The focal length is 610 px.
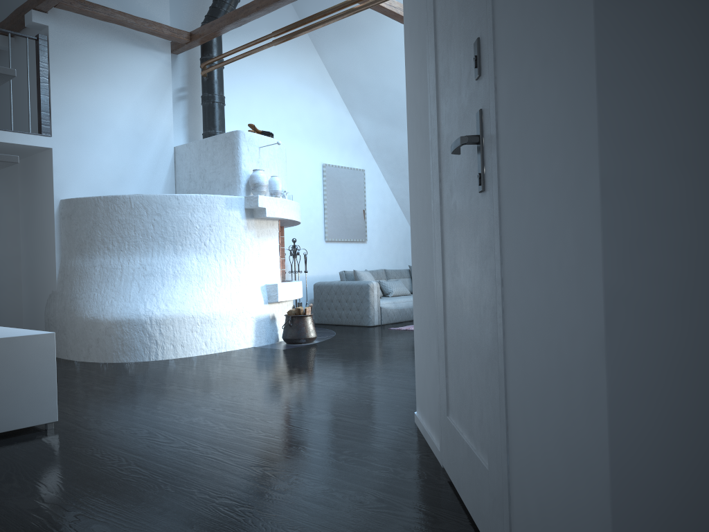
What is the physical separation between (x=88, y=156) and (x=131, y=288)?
169 centimetres

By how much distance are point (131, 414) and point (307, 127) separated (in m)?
6.43

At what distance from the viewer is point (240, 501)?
213 centimetres

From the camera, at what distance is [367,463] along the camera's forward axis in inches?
98.4

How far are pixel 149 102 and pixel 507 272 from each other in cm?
654

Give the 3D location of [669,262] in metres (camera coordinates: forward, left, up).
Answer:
(0.87, -0.44, 0.00)

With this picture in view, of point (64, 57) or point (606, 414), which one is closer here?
point (606, 414)

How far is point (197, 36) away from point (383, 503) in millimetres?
6380

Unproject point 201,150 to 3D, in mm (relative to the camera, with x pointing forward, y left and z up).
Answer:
(6946, 1735, 1304)

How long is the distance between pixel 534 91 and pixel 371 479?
5.28 feet

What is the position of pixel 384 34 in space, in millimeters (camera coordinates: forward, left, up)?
(8609, -422, 3247)

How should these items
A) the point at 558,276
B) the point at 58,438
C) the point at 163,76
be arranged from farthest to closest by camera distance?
1. the point at 163,76
2. the point at 58,438
3. the point at 558,276

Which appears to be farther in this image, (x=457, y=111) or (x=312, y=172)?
(x=312, y=172)

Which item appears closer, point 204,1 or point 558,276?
point 558,276

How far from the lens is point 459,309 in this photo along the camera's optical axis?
2.02 metres

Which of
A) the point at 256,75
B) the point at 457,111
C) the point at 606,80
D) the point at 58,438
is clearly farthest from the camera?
the point at 256,75

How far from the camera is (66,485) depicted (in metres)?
2.34

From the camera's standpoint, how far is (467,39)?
5.86 ft

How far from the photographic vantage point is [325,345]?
6.40 m

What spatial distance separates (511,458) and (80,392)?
3602 mm

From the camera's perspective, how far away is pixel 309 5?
8908mm

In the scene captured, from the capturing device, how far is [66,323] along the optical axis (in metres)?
5.94

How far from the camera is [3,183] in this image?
22.1 feet
